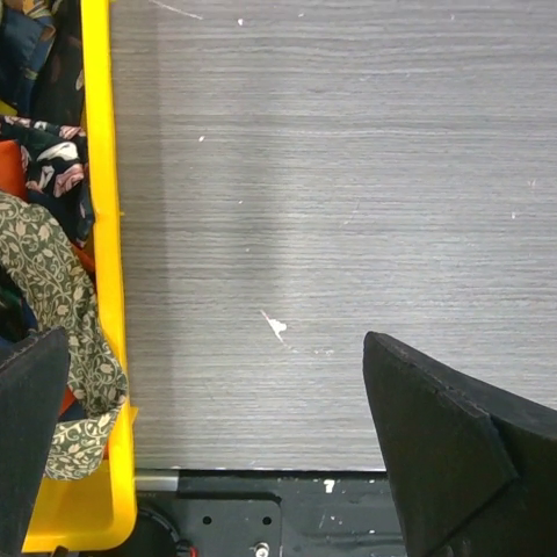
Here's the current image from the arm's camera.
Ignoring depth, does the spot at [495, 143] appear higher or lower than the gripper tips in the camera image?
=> Higher
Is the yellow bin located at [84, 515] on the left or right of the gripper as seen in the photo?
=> Left
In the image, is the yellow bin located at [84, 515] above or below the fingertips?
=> Below
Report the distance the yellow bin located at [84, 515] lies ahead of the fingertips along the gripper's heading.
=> 0.6 cm
